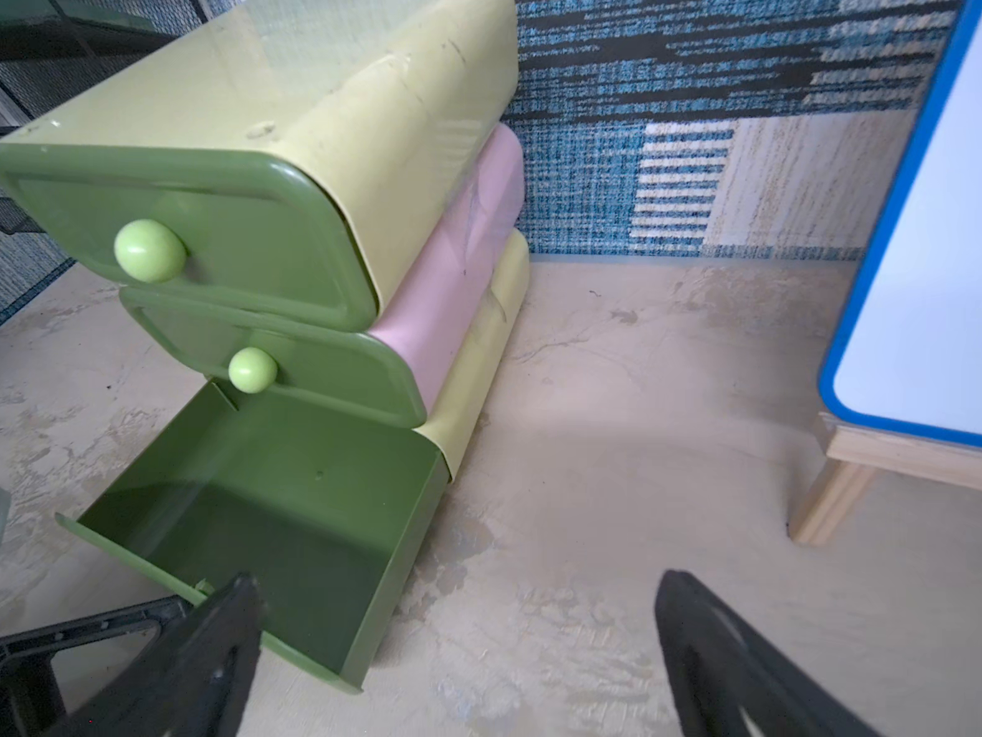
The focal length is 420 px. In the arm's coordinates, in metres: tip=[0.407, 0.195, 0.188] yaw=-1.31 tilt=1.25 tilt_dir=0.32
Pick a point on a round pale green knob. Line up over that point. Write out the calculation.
Round pale green knob: pixel (149, 249)
Spot straight below the gripper: (513, 717)
Error right in the image ≈ -0.127 m
Error up in the image ≈ 0.119 m
Image right, in the arm's axes = (cos(yaw), sin(yaw)) = (cos(-1.31), sin(-1.31)) = (0.258, -0.966)
Image up, in the arm's axes = (-sin(yaw), cos(yaw)) = (0.966, 0.258)
Move = error right * image right + error up * image up = -0.127 * (0.258, -0.966) + 0.119 * (0.966, 0.258) = (0.082, 0.153) m
New position = tip + move = (0.407, 0.195) + (0.082, 0.153) = (0.489, 0.348) m
Distance to move = sqrt(0.082^2 + 0.153^2) = 0.174 m
Lined up before moving (within 0.02 m)? 0.174 >= 0.02, so no
